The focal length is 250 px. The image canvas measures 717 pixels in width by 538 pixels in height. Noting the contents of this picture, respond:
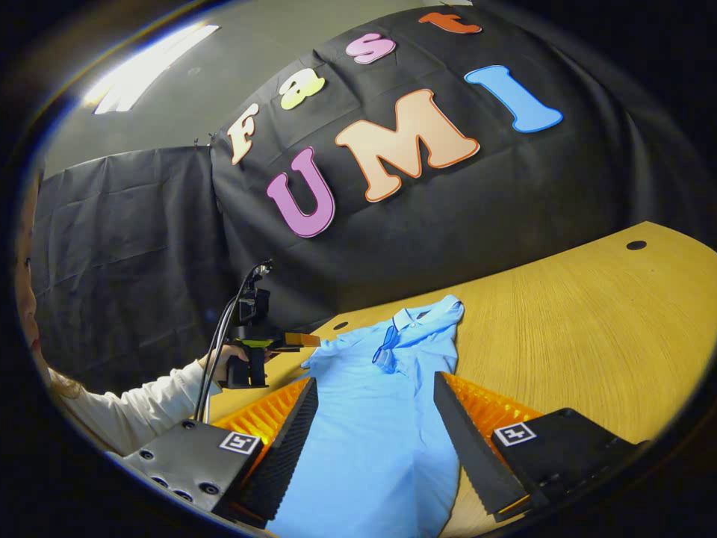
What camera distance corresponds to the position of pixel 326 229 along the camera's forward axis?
79.4 centimetres

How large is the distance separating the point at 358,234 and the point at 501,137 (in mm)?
541

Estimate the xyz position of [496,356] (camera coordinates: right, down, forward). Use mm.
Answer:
(187, 135, 270)

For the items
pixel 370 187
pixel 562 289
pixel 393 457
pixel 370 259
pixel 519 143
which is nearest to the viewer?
pixel 393 457

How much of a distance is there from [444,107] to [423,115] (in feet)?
0.223

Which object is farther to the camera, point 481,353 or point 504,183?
point 504,183

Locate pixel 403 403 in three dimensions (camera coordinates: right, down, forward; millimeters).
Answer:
(56, 195, 260)

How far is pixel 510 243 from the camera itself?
21.26 inches

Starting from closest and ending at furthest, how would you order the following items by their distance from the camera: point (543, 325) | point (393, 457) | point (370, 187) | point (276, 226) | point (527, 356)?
point (393, 457)
point (527, 356)
point (543, 325)
point (370, 187)
point (276, 226)

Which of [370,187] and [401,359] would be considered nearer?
[401,359]

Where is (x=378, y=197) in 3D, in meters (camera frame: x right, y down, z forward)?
(0.056, -0.237, 0.676)

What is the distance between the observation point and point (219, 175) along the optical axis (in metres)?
0.990

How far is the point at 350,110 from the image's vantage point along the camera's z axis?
632mm

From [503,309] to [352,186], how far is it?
570 millimetres

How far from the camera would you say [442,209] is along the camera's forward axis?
60.0 cm

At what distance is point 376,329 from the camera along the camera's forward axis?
574 mm

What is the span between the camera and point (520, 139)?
1.395 ft

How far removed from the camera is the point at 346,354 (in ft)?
1.650

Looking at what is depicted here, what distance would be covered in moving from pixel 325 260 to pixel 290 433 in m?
0.768

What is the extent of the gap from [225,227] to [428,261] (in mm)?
958

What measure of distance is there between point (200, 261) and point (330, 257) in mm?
595

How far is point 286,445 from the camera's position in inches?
2.88

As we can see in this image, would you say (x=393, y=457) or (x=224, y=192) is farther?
(x=224, y=192)
